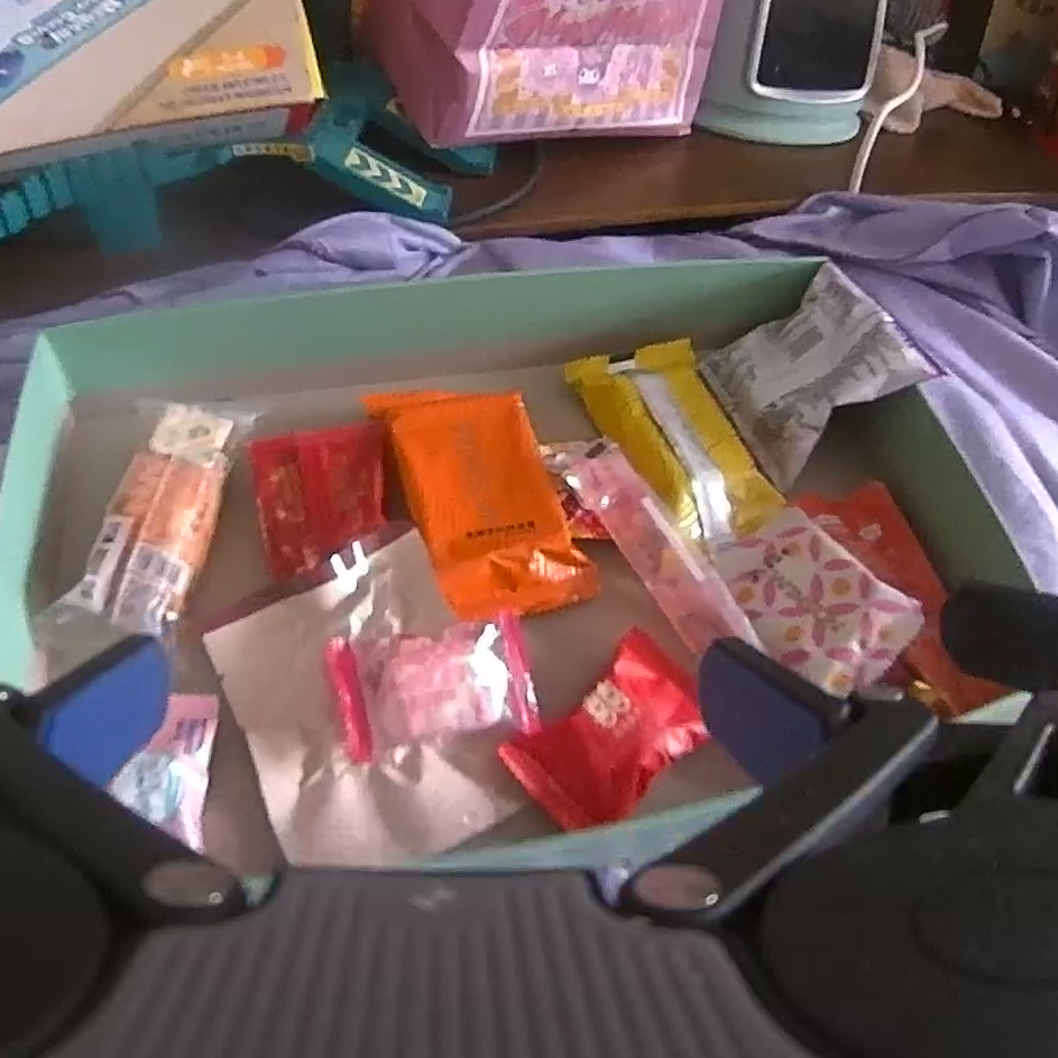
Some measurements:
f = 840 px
The true width of the orange pack at [480, 493] is 2 inches.
